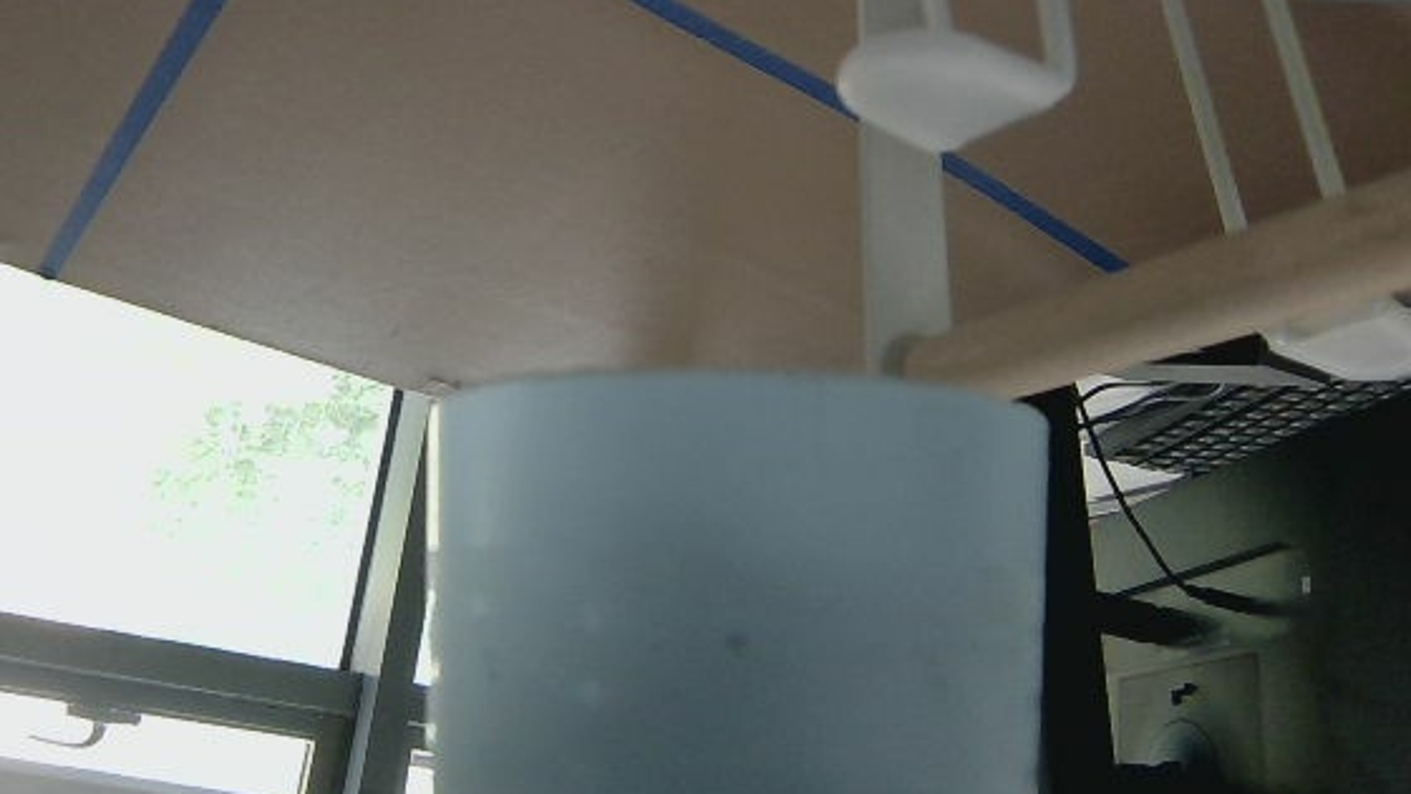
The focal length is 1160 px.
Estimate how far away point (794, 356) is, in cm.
61.2
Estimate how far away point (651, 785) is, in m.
0.092
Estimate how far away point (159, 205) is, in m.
0.532
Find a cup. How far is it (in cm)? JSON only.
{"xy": [736, 631], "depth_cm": 9.2}
